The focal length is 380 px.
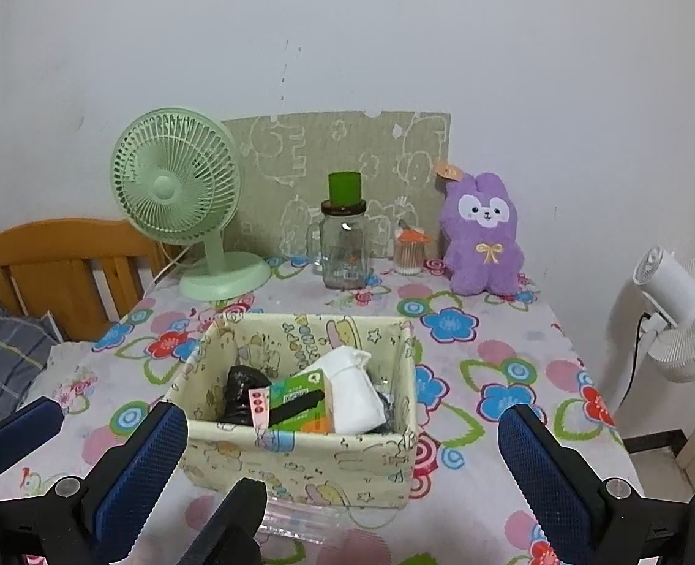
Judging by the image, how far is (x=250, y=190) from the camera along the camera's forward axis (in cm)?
72.3

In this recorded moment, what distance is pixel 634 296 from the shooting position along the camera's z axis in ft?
2.372

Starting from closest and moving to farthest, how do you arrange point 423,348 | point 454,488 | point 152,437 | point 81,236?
1. point 152,437
2. point 454,488
3. point 423,348
4. point 81,236

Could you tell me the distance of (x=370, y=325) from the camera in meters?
0.368

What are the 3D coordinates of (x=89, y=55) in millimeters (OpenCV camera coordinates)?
(-577, -524, 588)

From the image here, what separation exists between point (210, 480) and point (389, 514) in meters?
0.155

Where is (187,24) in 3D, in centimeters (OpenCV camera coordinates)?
(-31.2, -51.4, 56.7)

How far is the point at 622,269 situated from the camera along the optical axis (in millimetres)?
701

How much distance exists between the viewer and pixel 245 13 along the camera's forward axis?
0.558m

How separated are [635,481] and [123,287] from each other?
40.58 inches

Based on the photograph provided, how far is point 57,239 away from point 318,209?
70.5cm

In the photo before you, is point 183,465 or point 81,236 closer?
point 183,465

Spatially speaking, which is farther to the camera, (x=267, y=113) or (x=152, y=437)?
(x=267, y=113)

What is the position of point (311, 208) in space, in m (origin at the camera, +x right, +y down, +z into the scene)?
(-0.070, -0.146, 0.729)

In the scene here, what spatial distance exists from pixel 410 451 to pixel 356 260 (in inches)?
15.75

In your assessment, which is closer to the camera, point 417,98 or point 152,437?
point 152,437

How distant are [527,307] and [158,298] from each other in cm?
64.2

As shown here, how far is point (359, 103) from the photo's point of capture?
2.066 ft

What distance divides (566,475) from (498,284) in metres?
0.555

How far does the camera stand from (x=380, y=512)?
274 mm

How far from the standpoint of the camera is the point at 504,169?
651 mm

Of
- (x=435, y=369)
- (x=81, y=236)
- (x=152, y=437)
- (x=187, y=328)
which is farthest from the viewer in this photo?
(x=81, y=236)

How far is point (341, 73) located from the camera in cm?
60.7
